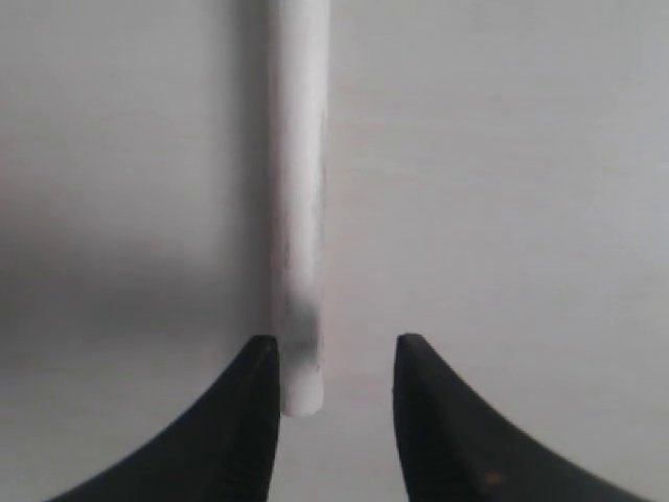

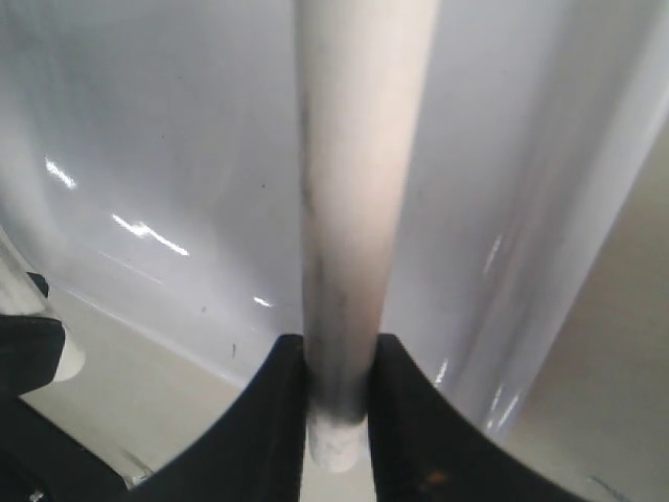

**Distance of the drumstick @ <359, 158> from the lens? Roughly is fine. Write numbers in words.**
sixty-five millimetres

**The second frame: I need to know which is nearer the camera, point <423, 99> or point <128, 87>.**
point <423, 99>

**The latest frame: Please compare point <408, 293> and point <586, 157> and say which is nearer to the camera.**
point <586, 157>

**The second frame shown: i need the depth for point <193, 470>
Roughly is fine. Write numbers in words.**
sixty-seven millimetres

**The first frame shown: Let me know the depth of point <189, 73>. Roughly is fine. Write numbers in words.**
one hundred thirty-five millimetres

